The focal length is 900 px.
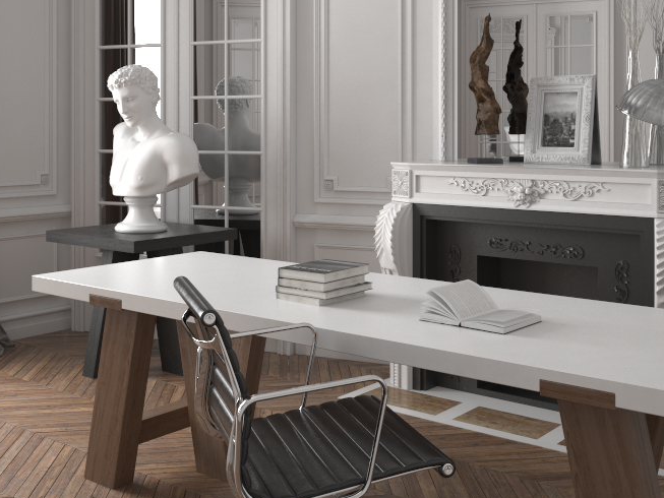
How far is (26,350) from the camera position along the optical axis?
540 centimetres

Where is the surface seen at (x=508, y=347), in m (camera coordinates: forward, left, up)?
(2.39, -0.46, -0.25)

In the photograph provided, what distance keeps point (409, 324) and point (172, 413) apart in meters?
1.33

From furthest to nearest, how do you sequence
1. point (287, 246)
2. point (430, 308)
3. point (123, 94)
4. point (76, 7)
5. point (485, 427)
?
point (76, 7)
point (287, 246)
point (123, 94)
point (485, 427)
point (430, 308)

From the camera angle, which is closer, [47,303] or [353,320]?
[353,320]

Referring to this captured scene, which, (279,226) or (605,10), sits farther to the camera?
(279,226)

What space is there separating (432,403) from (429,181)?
1.07m

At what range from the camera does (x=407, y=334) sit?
2.52 meters

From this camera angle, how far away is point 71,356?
17.3 feet

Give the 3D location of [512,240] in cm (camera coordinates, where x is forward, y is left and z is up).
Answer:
(437, -86, 5)

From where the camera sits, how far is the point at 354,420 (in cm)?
244

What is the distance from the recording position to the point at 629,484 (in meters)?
2.19

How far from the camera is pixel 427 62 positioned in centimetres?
489

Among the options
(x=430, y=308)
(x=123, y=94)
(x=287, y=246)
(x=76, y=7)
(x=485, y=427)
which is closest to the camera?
(x=430, y=308)

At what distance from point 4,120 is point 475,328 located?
3.88m

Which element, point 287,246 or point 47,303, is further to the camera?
point 47,303

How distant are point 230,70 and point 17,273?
1863mm

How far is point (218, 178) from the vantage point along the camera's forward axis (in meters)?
5.40

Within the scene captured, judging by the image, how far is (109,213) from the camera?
18.8 feet

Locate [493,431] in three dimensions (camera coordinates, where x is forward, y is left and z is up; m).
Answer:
(4.06, -0.70, -0.78)

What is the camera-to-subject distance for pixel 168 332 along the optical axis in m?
4.92

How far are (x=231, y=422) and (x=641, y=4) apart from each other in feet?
9.82

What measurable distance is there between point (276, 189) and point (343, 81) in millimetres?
744
